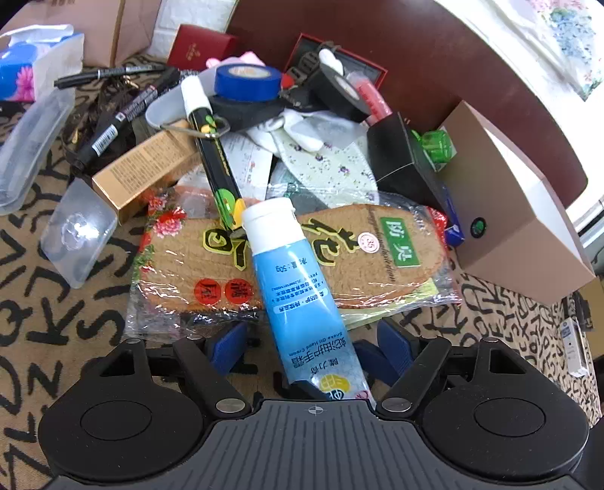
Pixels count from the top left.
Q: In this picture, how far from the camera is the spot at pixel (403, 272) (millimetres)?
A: 189 mm
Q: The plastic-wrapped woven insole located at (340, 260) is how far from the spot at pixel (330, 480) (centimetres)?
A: 14.2 cm
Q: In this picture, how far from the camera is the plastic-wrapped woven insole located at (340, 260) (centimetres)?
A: 17.5 cm
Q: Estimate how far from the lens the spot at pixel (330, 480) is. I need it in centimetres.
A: 3.9 cm
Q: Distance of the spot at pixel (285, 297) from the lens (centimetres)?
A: 12.4 cm
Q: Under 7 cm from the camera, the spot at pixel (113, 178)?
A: no
